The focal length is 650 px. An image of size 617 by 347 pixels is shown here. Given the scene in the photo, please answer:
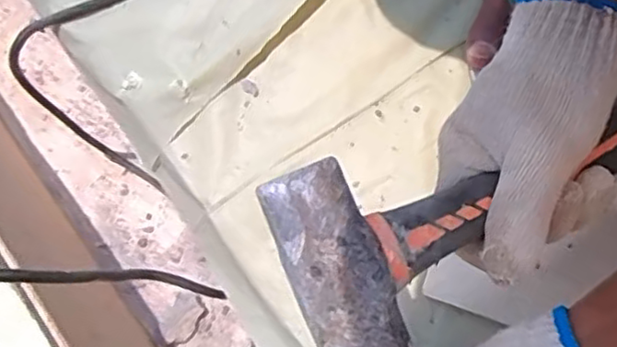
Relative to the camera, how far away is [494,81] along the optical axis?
12.40 inches

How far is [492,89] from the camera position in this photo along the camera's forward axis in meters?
0.31

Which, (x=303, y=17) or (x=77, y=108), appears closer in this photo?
(x=303, y=17)

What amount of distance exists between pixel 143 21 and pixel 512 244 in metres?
0.35

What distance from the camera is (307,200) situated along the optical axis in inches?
11.18

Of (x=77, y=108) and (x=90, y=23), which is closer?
(x=90, y=23)

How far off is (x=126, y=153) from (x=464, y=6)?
16.56 inches

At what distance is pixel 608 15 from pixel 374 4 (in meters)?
0.23

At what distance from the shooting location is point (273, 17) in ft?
1.62

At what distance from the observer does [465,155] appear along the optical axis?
0.32 metres

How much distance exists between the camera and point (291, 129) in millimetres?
487

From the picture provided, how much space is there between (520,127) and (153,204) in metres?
0.50

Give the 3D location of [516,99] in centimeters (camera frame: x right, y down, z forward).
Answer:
(10.1, -3.6, 30.2)

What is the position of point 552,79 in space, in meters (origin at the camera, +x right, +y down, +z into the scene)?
(0.117, -0.045, 0.295)

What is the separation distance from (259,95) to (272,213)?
0.737 ft

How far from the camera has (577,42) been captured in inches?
11.55

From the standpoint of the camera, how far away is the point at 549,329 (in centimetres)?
28.3

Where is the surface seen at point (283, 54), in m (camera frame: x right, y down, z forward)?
(-0.018, -0.093, 0.505)

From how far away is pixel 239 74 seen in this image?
1.631ft

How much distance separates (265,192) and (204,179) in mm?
213
